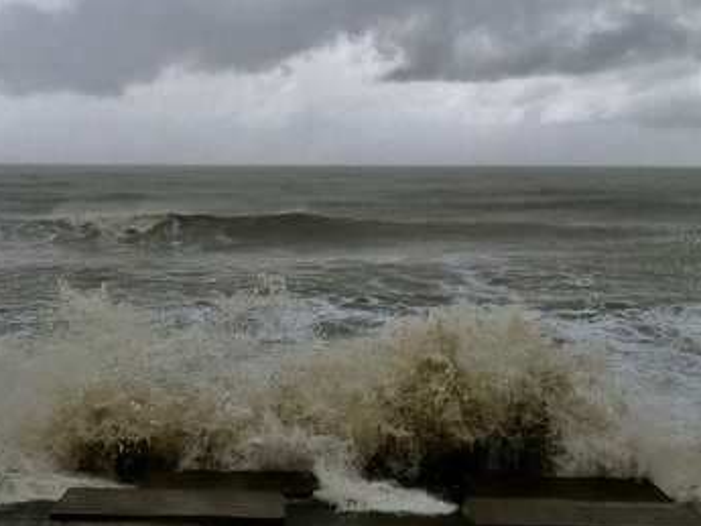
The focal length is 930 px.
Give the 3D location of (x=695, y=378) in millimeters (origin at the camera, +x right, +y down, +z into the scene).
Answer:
(2619, 897, 7433)

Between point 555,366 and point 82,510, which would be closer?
point 82,510

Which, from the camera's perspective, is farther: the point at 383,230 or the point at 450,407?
the point at 383,230

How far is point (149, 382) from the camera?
5.34m

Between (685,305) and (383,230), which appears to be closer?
(685,305)

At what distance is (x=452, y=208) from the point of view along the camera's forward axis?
33.8m

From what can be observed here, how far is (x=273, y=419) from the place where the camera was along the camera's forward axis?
5237mm

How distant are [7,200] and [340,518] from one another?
33.4 m

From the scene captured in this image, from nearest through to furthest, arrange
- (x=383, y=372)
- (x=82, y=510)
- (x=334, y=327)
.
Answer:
1. (x=82, y=510)
2. (x=383, y=372)
3. (x=334, y=327)

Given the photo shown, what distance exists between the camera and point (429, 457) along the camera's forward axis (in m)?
5.17

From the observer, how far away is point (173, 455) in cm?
507

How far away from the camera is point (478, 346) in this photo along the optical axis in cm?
573

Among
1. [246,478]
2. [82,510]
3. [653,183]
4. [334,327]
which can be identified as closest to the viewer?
[82,510]

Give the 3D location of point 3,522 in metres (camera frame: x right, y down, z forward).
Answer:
(-1.39, 1.04, 3.56)

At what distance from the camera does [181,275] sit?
15474 millimetres

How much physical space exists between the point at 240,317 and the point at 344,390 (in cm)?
428

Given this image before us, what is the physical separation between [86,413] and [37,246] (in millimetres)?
15401

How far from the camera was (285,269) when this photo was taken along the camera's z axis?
54.2ft

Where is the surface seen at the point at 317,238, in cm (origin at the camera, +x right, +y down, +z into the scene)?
(-84, -60, 2350)

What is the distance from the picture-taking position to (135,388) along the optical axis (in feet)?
17.1

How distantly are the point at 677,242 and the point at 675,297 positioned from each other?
11.0 m

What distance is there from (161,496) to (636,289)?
1076cm

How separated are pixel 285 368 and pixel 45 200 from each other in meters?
31.4
